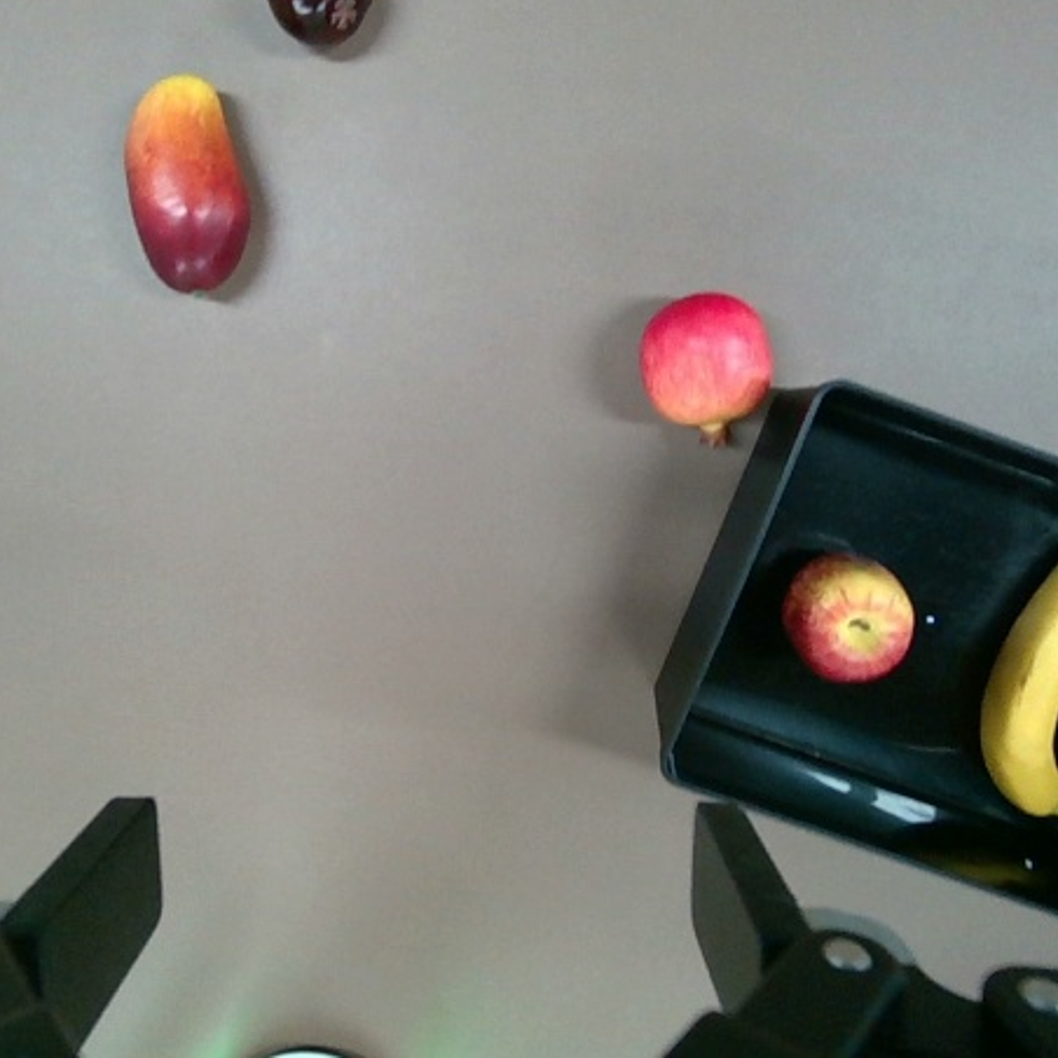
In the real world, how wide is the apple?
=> 7.8 centimeters
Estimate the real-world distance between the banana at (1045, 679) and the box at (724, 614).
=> 22.3 centimeters
